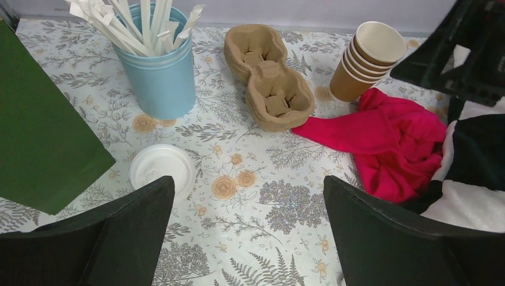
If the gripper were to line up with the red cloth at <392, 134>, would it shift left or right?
Right.
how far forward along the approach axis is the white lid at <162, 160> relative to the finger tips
6.2 inches.
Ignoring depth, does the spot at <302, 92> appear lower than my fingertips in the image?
No.
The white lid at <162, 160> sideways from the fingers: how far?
5.5 inches left.
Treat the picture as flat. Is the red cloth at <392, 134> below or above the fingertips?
Above.
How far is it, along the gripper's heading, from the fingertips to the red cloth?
9.2 inches.
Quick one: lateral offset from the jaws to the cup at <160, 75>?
5.1 inches left.
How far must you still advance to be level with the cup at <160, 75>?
8.8 inches.
